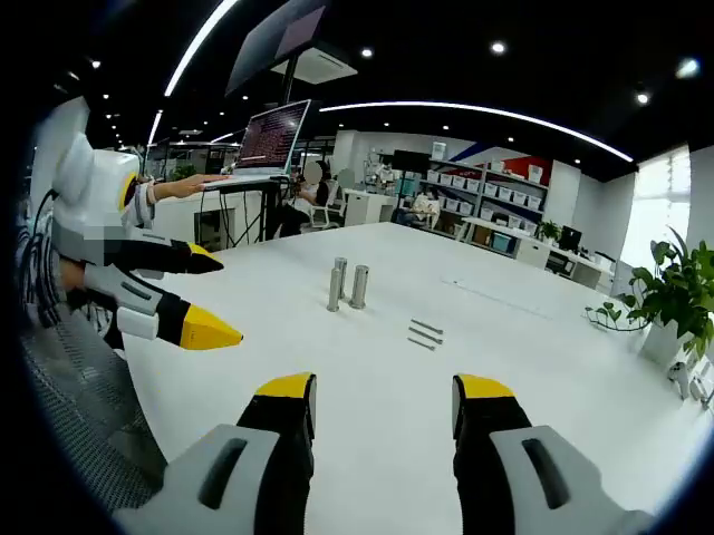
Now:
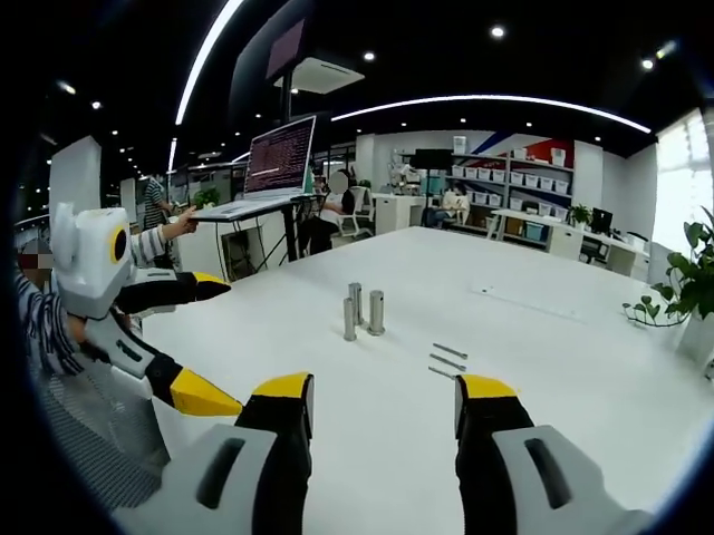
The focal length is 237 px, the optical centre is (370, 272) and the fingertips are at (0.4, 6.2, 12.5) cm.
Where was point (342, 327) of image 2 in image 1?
[325, 298]
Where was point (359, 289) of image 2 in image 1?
[345, 263]
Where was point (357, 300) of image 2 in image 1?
[342, 273]
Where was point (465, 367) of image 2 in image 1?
[442, 340]
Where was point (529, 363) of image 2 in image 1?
[500, 345]
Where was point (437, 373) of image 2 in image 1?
[415, 344]
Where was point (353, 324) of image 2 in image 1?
[337, 296]
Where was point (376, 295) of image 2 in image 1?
[362, 269]
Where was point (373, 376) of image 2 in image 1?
[357, 343]
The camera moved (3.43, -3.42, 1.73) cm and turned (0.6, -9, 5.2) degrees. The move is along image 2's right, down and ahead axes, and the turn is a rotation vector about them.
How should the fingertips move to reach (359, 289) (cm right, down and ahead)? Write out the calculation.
In image 1: (345, 263)
Lens distortion: small
With the camera's turn undone = (345, 263) rotated by (-0.6, 9, -5.2) degrees = (382, 266)
Disparity in x = 382 - 359 = 23 px
Pixels from centre = 382 - 370 = 12 px
Depth = (focal length × move right - pixels from centre × move ahead) / disparity = (237 × 3.43 - 12 × 1.73) / 23 = (812.91 - 20.76) / 23 = 792.15 / 23 = 34.4 cm
Right of the camera = (x - centre x) × depth / focal length = (359 - 370) × 34.4 / 237 = -1.6 cm
Down from the camera = (y - centre y) × depth / focal length = (289 - 272) × 34.4 / 237 = 2.5 cm
Offset = (right, down, depth) - fingertips = (-1.6, 2.5, 34.4) - (0.4, 6.2, 12.5) = (-2.0, -3.7, 21.9) cm
Between the fingers? no
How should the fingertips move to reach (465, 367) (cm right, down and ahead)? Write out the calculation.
In image 1: (442, 340)
Lens distortion: too large to triangulate
Depth by eye ≈ 27.0 cm
Right of the camera ≈ 12.2 cm
Down from the camera ≈ 12.1 cm
Offset = (right, down, depth) - fingertips = (12.2, 12.1, 27.0) - (0.4, 6.2, 12.5) = (11.8, 5.9, 14.5) cm
Between the fingers? no
